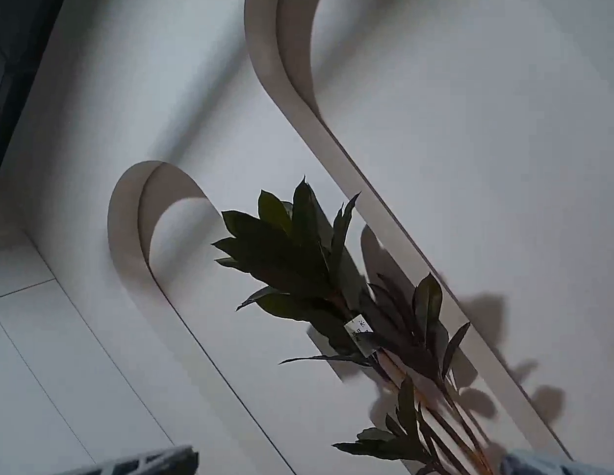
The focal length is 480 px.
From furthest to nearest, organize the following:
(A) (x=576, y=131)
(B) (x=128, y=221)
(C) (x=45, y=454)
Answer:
(B) (x=128, y=221), (C) (x=45, y=454), (A) (x=576, y=131)

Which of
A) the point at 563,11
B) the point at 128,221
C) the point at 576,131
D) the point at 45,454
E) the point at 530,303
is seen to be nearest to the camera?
the point at 563,11

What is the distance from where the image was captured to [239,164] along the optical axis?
1.841m

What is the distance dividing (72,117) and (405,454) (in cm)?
212.9

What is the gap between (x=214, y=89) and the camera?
1836 mm

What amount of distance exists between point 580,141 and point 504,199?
284 millimetres

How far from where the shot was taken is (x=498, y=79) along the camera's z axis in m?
1.460

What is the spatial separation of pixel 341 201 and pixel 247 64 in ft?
1.915

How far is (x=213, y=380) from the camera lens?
7.756 feet

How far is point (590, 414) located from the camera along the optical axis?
4.768 ft

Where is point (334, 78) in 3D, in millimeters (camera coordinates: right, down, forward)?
(94, -577, 1777)

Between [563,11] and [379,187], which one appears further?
[379,187]

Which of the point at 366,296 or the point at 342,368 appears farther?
the point at 342,368

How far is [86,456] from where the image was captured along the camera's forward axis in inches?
84.88

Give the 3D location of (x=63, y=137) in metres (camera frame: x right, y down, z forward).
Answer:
(-1.209, -0.511, 2.428)

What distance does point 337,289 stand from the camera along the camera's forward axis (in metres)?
1.540

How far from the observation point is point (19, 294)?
2.483 metres

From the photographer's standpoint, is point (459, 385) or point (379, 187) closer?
point (459, 385)

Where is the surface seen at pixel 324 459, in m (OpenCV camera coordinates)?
(0.070, 1.056, 2.167)

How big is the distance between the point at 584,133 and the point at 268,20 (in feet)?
3.799

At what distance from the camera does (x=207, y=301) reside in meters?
2.362

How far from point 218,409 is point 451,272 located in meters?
1.351

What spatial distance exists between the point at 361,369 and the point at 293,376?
548 mm
